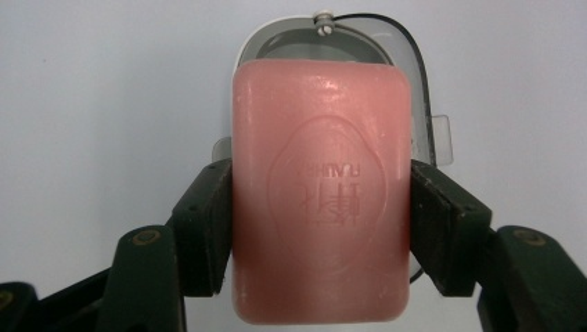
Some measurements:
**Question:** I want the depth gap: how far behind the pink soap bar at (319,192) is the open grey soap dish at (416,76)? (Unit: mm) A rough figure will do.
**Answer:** 110 mm

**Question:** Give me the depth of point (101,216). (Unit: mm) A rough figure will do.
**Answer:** 175 mm

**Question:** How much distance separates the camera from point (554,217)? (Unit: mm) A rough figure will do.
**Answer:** 183 mm

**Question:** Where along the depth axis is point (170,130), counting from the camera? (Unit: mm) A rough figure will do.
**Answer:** 182 mm

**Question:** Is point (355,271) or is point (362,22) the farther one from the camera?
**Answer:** point (362,22)

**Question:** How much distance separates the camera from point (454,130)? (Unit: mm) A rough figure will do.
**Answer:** 187 mm

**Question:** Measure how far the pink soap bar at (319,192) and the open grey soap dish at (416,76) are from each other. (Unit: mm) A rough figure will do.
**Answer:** 146 mm

